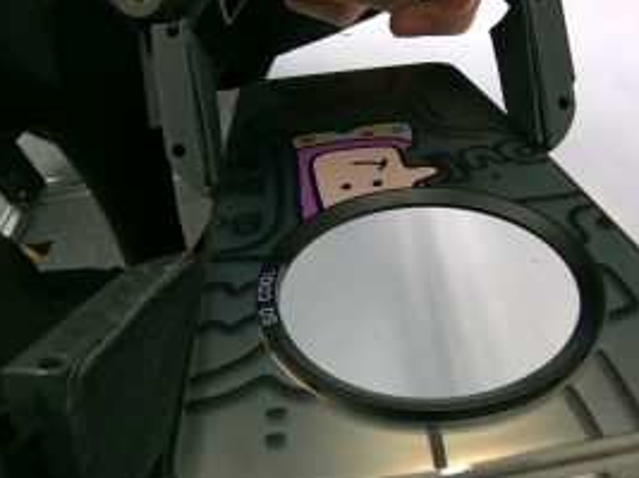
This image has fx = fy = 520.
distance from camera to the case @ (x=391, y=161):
12.3 cm.
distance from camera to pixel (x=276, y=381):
7.5 cm.
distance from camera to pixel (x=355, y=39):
40.9 cm.
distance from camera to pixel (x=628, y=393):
6.4 cm.
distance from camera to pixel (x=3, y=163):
138.3 cm.
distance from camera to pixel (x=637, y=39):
34.1 cm.
